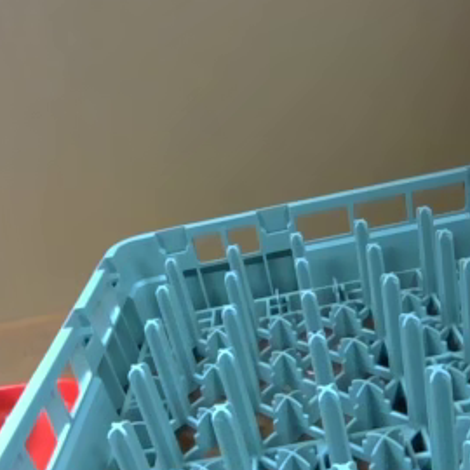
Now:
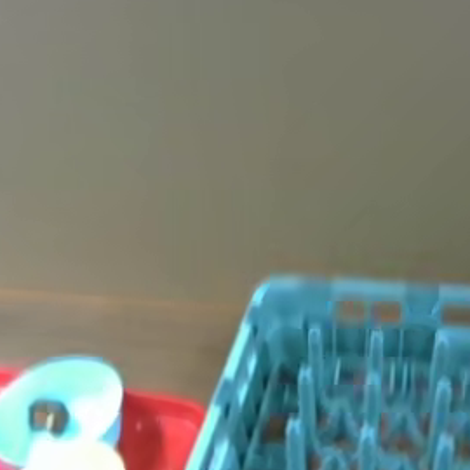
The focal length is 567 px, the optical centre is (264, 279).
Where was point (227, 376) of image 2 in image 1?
[78, 305]
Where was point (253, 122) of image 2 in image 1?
[79, 100]
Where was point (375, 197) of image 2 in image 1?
[215, 151]
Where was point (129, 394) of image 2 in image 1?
out of view
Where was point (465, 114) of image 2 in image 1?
[273, 49]
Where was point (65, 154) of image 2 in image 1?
out of view
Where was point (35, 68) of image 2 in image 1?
out of view
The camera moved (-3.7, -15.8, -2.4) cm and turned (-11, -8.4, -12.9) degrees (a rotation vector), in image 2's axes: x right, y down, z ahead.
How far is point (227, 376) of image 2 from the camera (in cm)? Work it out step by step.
In image 1: (78, 305)
Lens distortion: small
Without the rotation = (78, 305) rotated by (11, 8.4, 12.9) degrees = (175, 165)
Parallax in y = 165 - 376 = -211 px
Pixels from centre = 165 - 279 = -114 px
Depth = (focal length * move down - pixels from centre * move ahead) / parallax = (567 * (-15.8) - (-114) * (-2.4)) / (-211) = (-8958.6 - 273.6) / (-211) = -9232.2 / (-211) = 43.8 cm
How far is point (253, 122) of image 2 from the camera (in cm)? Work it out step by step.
In image 1: (79, 100)
Lens distortion: small
Without the rotation = (79, 100) rotated by (11, 8.4, 12.9) degrees = (214, -51)
Parallax in y = -51 - 122 = -173 px
Pixels from centre = -51 - 279 = -330 px
Depth = (focal length * move down - pixels from centre * move ahead) / parallax = (567 * (-15.8) - (-330) * (-2.4)) / (-173) = (-8958.6 - 792) / (-173) = -9750.6 / (-173) = 56.4 cm
